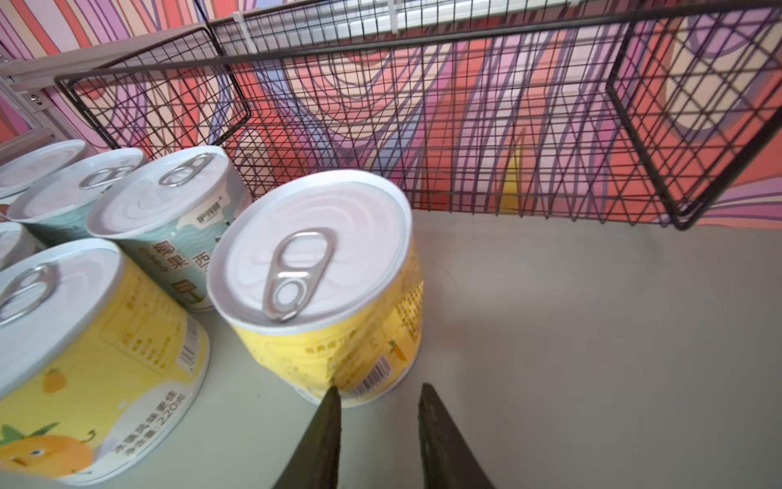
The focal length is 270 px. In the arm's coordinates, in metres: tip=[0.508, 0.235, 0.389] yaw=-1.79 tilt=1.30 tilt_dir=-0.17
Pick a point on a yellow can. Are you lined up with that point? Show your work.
Yellow can: at (316, 284)
Spot straight below the gripper: (382, 423)
Error right in the image ≈ -0.009 m
Error up in the image ≈ 0.018 m
Image right, in the arm's axes = (cos(yaw), sin(yaw)) = (cos(-1.79), sin(-1.79)) = (-0.217, -0.976)
Image up, in the arm's axes = (-sin(yaw), cos(yaw)) = (0.976, -0.217)
Move = error right · image right + error up · image up = -0.009 · (-0.217, -0.976) + 0.018 · (0.976, -0.217) = (0.020, 0.005) m
Target = tip + move = (0.508, 0.235) + (0.020, 0.005) = (0.528, 0.240) m
Distance to move = √(0.020² + 0.005²) = 0.021 m
Lined up (within 0.02 m)? 0.021 ≥ 0.02, so no
